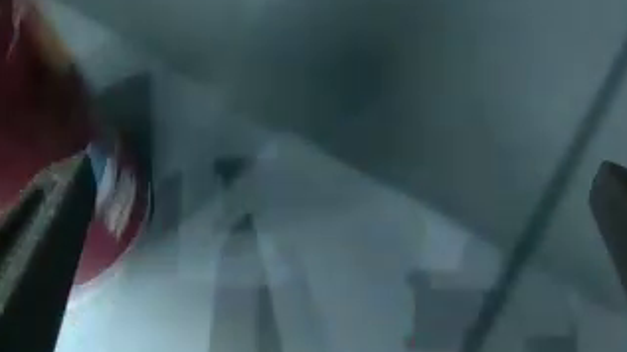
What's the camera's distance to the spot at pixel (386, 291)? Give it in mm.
209mm.
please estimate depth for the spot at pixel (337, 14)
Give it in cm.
26.0cm.
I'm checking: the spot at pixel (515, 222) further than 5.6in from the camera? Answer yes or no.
Yes.
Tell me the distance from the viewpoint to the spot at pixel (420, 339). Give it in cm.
20.2cm.
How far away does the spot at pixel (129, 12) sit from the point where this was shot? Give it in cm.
26.4cm.
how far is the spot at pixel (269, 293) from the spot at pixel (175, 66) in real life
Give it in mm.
100mm.
